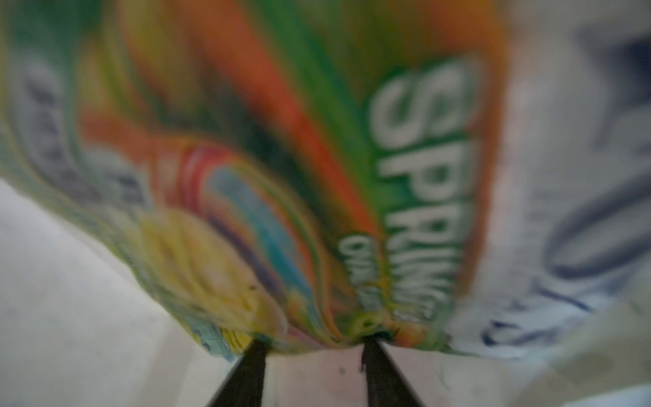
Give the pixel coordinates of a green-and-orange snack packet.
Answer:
(282,158)

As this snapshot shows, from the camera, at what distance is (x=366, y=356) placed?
8.5cm

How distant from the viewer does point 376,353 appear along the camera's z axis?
3.15 inches
